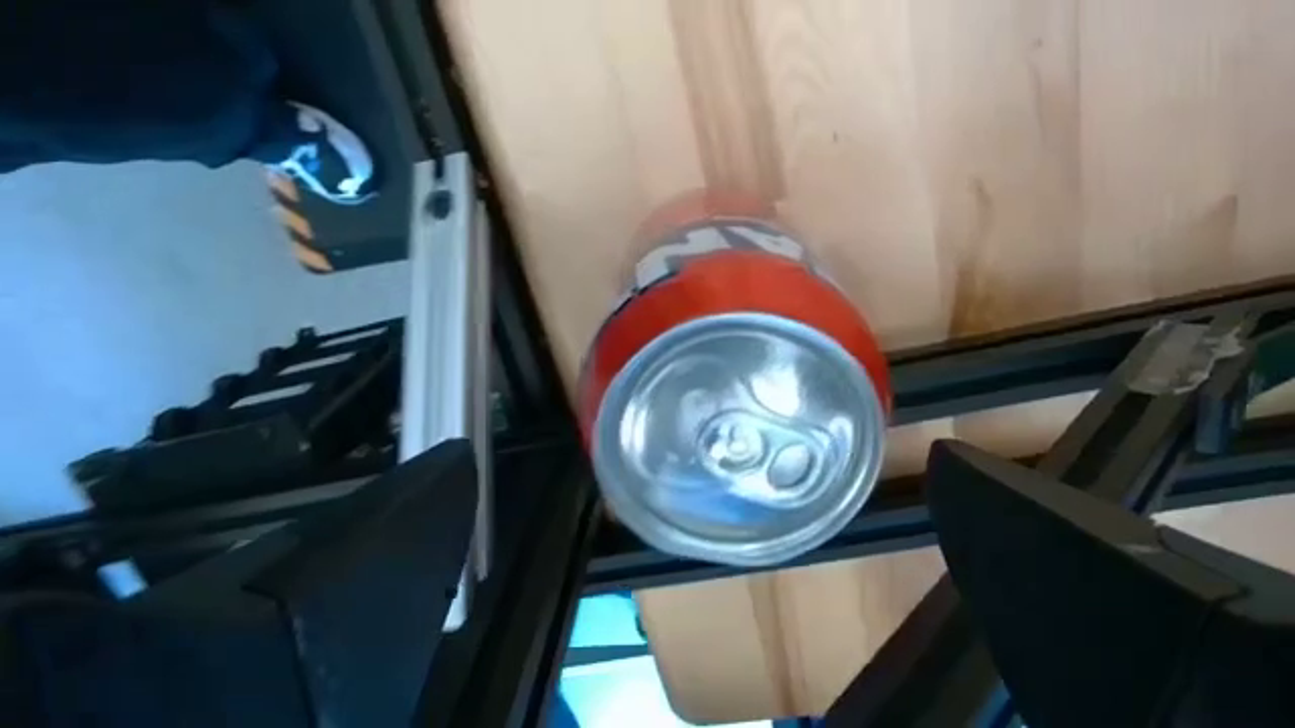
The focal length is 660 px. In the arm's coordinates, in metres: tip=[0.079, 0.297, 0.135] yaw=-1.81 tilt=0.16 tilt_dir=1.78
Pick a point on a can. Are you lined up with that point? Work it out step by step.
Can: pixel (735, 383)
Where the gripper would land: (717, 432)
Error right in the image ≈ 0.003 m
Error up in the image ≈ 0.009 m
Image right, in the arm's axes = (cos(yaw), sin(yaw)) = (cos(-1.81), sin(-1.81)) = (-0.237, -0.972)
Image up, in the arm's axes = (-sin(yaw), cos(yaw)) = (0.972, -0.237)
Move = error right * image right + error up * image up = 0.003 * (-0.237, -0.972) + 0.009 * (0.972, -0.237) = (0.008, -0.005) m
Goal = tip + move = (0.079, 0.297) + (0.008, -0.005) = (0.087, 0.292) m
Length of the move = sqrt(0.008^2 + (-0.005)^2) = 0.009 m
Lined up (within 0.02 m)? 0.009 < 0.02, so yes
